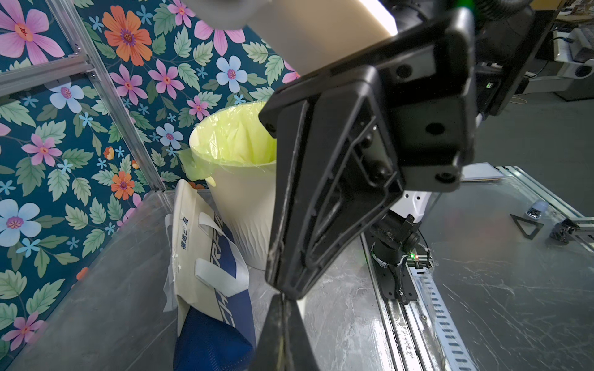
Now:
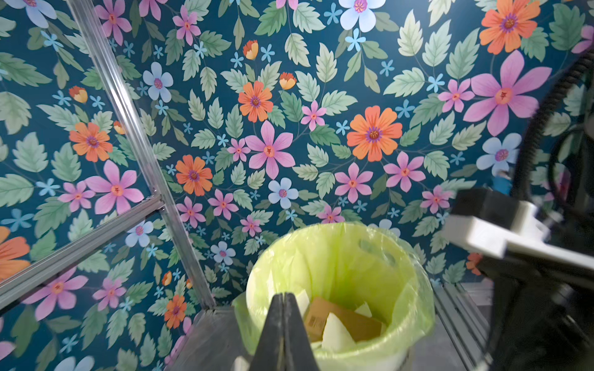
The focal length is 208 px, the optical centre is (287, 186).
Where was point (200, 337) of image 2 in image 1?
[150, 207]
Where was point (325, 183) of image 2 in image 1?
[274, 69]
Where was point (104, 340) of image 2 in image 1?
[47, 193]
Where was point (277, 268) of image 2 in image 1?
[221, 135]
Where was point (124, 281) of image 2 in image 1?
[57, 142]
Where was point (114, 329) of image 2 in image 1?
[55, 185]
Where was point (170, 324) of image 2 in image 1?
[118, 195]
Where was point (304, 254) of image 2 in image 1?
[247, 128]
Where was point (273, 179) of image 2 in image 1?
[221, 56]
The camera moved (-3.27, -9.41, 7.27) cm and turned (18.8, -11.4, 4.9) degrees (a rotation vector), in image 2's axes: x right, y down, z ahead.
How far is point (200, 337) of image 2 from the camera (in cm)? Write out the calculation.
Same point in image 1: (150, 207)
Lens distortion: small, but non-square pixels can throw off triangulation
Estimated depth ≈ 63.6 cm
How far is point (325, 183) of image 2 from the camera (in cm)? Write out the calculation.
Same point in image 1: (274, 69)
Lens distortion: small, but non-square pixels can throw off triangulation
Estimated depth ≈ 54.7 cm
